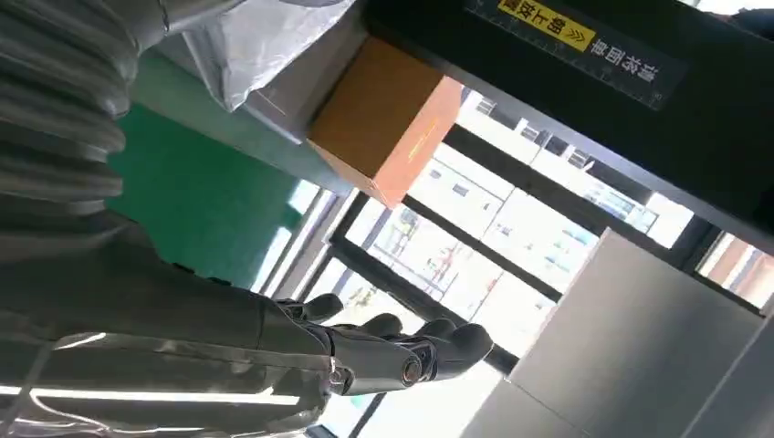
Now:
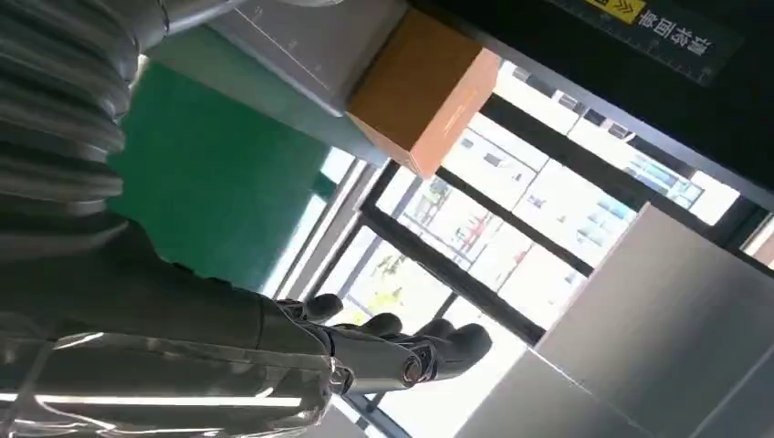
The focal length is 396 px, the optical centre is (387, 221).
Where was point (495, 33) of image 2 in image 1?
[457, 62]
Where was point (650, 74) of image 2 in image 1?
[605, 99]
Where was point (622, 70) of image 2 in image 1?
[578, 96]
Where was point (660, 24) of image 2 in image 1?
[611, 52]
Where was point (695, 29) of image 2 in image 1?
[643, 57]
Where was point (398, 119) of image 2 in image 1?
[360, 147]
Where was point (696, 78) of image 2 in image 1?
[648, 103]
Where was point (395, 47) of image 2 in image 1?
[356, 75]
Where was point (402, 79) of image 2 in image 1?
[363, 107]
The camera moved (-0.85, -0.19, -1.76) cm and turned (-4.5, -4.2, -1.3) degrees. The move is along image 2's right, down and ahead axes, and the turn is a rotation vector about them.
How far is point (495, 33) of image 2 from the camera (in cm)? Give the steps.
Match in image 1: (457, 62)
Lens distortion: small
Corrected for the turn = (457, 62) rotated by (4.5, 4.2, 1.3) degrees = (495, 24)
Parallax in y = 24 − 33 = -9 px, too small to triangulate
Depth ≈ 38.4 cm
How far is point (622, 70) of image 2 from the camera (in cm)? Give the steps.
Match in image 1: (578, 96)
Lens distortion: small
Corrected for the turn = (578, 96) rotated by (4.5, 4.2, 1.3) degrees = (625, 60)
Parallax in y = 60 − 70 = -10 px
Pixels from centre = 60 − 221 = -161 px
Depth = (focal length × move down − pixels from centre × move ahead) ÷ parallax = (396 × (-0.19) − (-161) × (-1.76)) ÷ (-10) = (-75.24 − 283.36) ÷ (-10) = -358.6 ÷ (-10) = 35.9 cm
